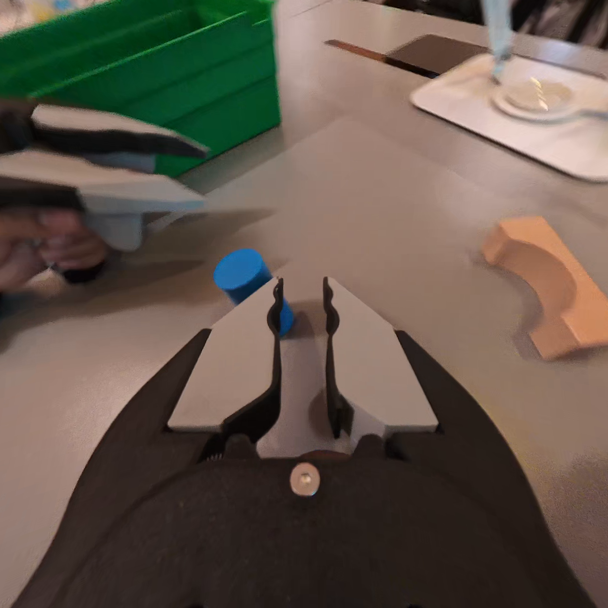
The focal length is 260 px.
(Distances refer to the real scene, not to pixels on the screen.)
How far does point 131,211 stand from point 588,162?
378 mm

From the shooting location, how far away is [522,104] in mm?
270

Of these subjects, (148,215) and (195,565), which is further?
(148,215)

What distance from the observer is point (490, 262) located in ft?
0.64

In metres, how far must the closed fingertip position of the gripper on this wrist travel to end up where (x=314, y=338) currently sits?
0.05

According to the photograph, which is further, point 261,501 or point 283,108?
point 283,108

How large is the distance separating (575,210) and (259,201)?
278mm

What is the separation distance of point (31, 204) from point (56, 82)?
324 mm

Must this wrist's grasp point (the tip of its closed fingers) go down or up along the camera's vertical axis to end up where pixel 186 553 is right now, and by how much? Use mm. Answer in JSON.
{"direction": "down", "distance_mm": 54}

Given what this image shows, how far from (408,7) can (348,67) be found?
2.56 m

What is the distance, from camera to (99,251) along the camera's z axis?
0.21 metres

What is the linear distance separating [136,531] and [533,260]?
23.7 centimetres

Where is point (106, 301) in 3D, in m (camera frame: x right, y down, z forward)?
(-0.168, -0.002, 0.217)

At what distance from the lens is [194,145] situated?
0.618 feet

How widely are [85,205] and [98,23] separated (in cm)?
35.1

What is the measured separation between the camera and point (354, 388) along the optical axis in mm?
72

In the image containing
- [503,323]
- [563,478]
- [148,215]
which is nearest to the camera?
[563,478]

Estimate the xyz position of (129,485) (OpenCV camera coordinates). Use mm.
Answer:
(-35, 37, 52)

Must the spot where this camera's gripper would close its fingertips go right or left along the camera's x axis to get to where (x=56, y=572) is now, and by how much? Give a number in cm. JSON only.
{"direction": "left", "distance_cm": 4.0}

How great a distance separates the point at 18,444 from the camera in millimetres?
166

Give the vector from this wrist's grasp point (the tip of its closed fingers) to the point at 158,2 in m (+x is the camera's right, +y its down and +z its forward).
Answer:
(-0.183, -0.366, 0.169)

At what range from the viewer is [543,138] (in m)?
0.25

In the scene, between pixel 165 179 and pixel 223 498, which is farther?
pixel 165 179

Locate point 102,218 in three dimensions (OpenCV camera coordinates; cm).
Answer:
(-12.7, -5.4, 16.2)

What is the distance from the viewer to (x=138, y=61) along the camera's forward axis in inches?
8.01

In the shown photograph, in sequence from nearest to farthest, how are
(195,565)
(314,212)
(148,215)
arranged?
(195,565), (314,212), (148,215)

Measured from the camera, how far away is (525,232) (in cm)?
17.2
